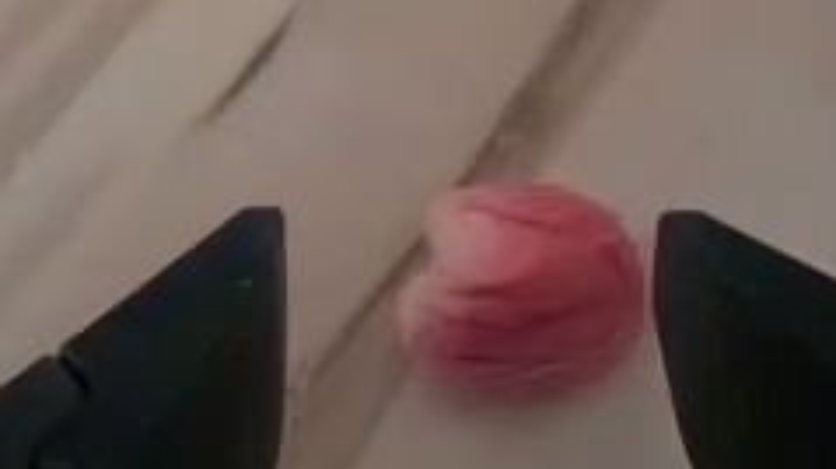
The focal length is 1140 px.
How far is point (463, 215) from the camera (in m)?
0.14
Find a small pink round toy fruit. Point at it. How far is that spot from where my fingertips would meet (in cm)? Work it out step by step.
Where the fingertips would meet: at (477, 275), depth ≈ 11.0 cm
Small pink round toy fruit: at (519, 295), depth ≈ 13.3 cm
Ahead = object depth - fingertip depth = 13.3 - 11.0 = 2.3 cm
Right of the fingertips ≈ 0.7 cm
Down from the fingertips ≈ 0.7 cm
Total distance = √(ahead² + right² + down²) = √(2.3² + 0.7² + 0.7²) = 2.5 cm
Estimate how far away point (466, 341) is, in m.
0.14
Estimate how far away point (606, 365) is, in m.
0.14
